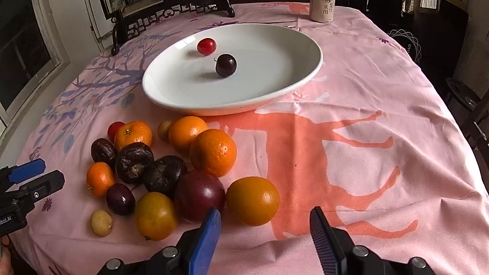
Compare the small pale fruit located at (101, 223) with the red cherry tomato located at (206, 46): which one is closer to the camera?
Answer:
small pale fruit
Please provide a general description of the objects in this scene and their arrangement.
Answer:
A cluster of orange, dark purple, red and pale round fruits is gathered in front of a white oval plate. Two small round items, one bright red and one very dark, rest on the plate. Parts of a dark mechanical device with blue tips are visible along the left and lower edges.
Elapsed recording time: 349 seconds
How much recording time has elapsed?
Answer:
The elapsed recording time is 349 seconds.
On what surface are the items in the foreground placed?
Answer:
They are placed on a table covered with a pink patterned cloth.
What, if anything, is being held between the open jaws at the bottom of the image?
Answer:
Nothing appears to be held between the open jaws.
